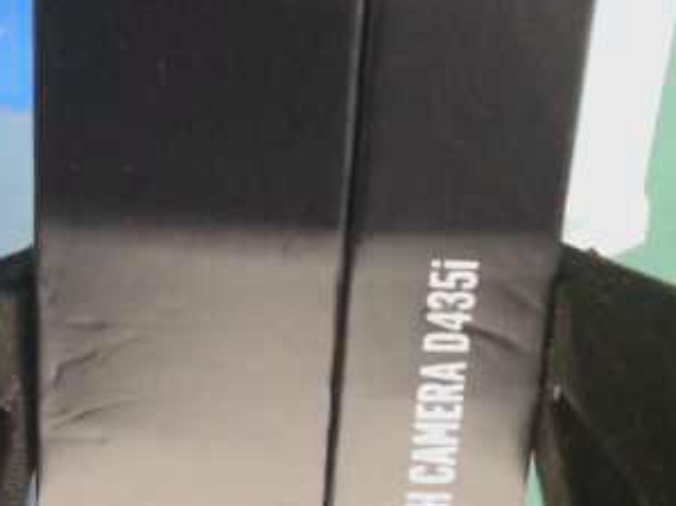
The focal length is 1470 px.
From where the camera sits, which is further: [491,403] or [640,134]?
[640,134]

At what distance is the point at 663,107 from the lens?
45.1 centimetres

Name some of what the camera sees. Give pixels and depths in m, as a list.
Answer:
- box (324, 59): 0.131 m

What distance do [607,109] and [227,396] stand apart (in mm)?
161

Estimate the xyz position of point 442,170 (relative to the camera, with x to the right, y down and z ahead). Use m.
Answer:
(0.010, -0.008, 0.136)

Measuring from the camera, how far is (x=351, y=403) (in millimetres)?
145

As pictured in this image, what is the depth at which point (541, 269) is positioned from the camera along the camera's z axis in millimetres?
141

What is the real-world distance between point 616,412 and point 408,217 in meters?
0.027

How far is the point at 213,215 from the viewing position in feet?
0.445

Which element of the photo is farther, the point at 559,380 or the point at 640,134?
the point at 640,134

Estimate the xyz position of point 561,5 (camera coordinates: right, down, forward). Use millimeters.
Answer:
(20, -22, 131)

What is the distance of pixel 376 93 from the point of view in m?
0.133

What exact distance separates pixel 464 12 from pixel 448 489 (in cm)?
4.9

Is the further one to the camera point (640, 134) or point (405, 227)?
point (640, 134)

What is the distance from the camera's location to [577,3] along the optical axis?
0.431ft

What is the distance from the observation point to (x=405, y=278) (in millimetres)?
140

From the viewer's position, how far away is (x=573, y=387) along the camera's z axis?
0.453 feet
